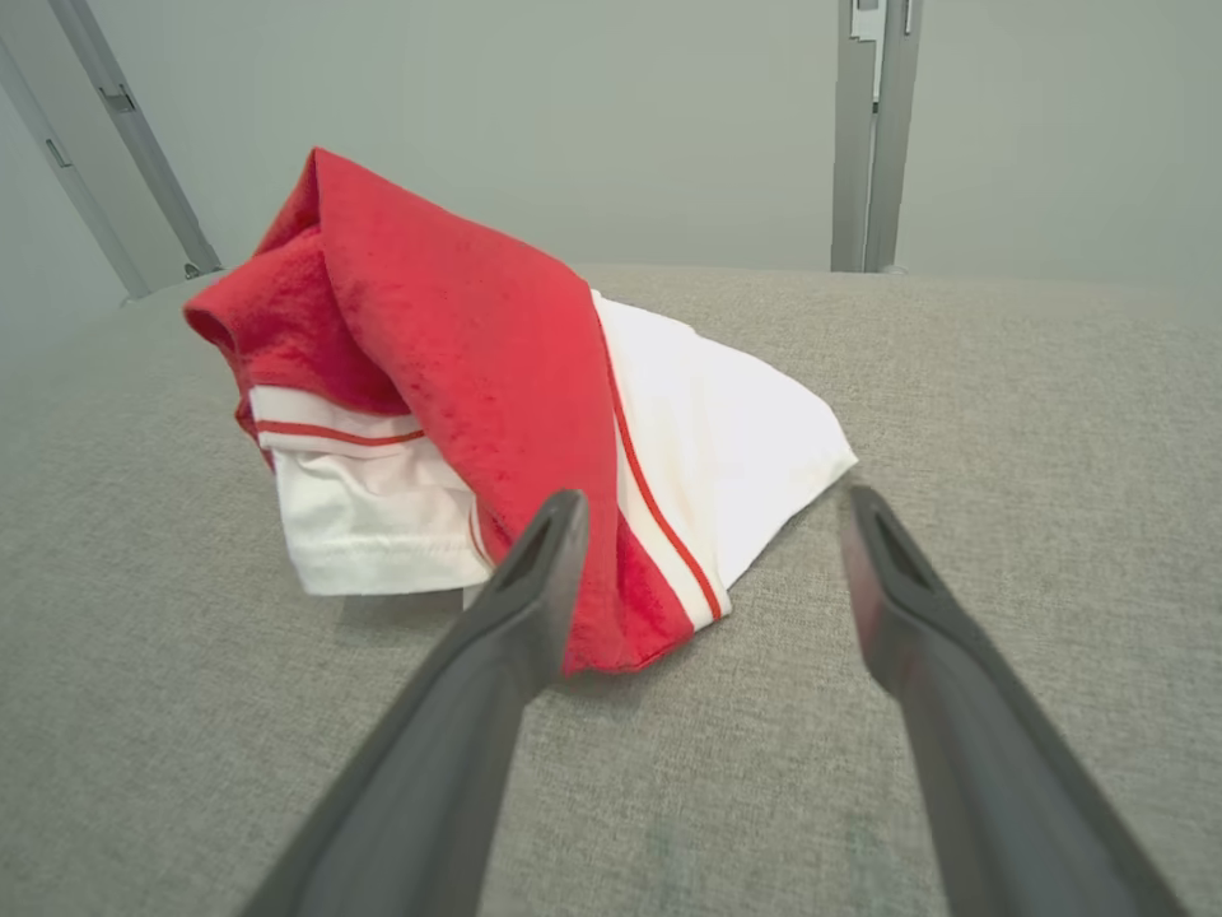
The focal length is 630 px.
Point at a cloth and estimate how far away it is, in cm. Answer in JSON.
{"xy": [458, 390], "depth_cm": 18.2}
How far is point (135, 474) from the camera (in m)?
0.29
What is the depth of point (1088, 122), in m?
0.58
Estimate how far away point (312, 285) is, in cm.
19.6
